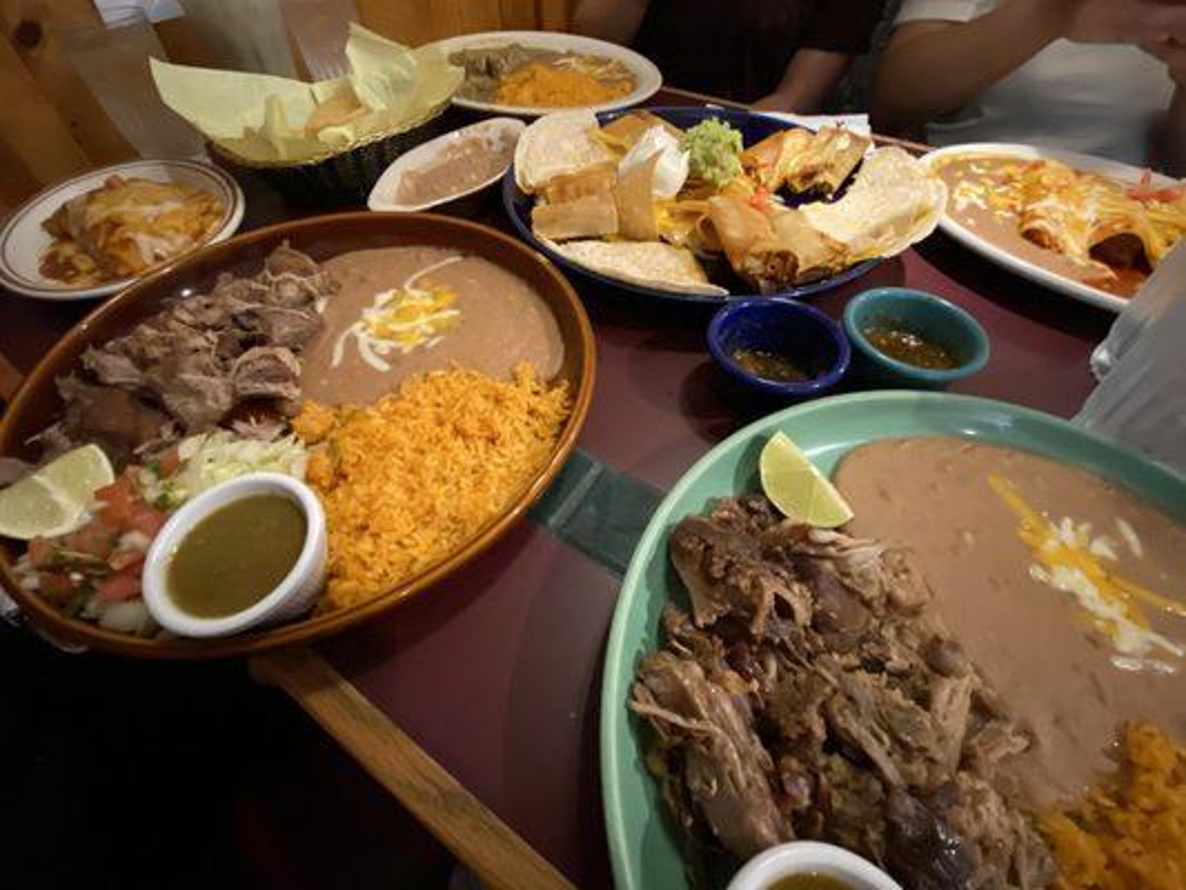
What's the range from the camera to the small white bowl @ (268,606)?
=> It's 285 millimetres away.
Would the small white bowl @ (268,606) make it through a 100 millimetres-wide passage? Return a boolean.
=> True
